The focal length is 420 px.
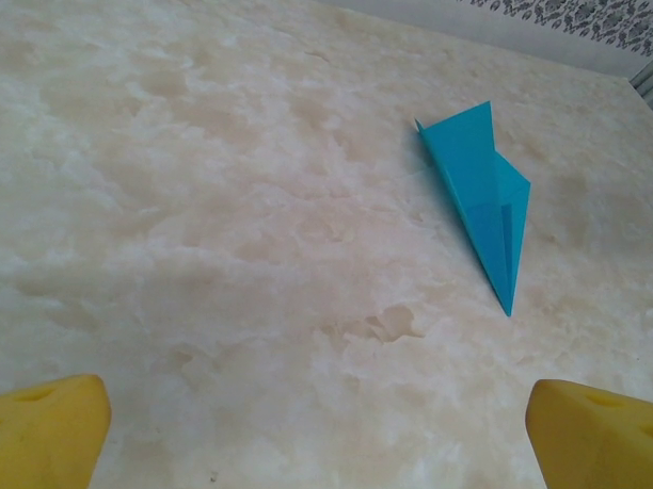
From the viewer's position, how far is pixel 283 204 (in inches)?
13.05

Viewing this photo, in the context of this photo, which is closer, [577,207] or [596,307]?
[596,307]

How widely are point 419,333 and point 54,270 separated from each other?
246 millimetres

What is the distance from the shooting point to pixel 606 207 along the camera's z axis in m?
0.492

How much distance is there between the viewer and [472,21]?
613mm

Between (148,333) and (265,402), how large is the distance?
0.080 m

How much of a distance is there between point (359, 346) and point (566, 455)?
0.682 feet

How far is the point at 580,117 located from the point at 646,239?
0.677 ft

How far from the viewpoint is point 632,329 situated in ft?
1.283

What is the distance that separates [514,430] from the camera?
0.293 meters

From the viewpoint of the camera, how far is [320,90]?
42.7 cm

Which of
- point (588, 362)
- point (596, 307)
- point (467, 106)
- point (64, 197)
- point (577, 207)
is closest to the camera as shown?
point (64, 197)

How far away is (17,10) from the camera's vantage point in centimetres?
34.7

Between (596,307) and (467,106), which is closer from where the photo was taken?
(596,307)

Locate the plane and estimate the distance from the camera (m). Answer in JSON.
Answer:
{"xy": [487, 196], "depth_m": 0.366}

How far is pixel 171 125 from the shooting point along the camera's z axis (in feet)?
1.101

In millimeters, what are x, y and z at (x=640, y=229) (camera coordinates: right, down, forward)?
(363, -17, 490)

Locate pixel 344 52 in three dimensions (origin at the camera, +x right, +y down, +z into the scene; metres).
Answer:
(0.020, -0.219, 0.479)
